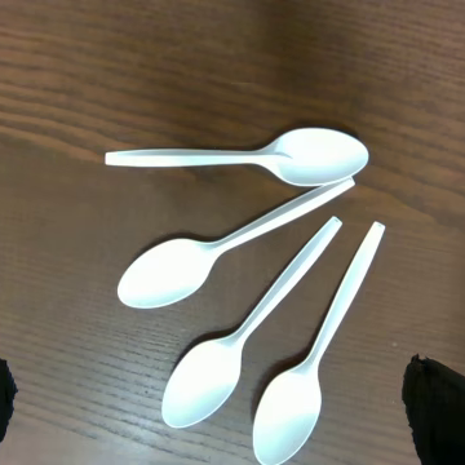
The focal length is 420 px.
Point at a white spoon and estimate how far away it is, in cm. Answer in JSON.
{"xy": [317, 155], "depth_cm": 27.0}
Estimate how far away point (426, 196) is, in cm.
27.6
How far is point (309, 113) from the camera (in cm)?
27.9
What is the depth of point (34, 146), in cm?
28.1
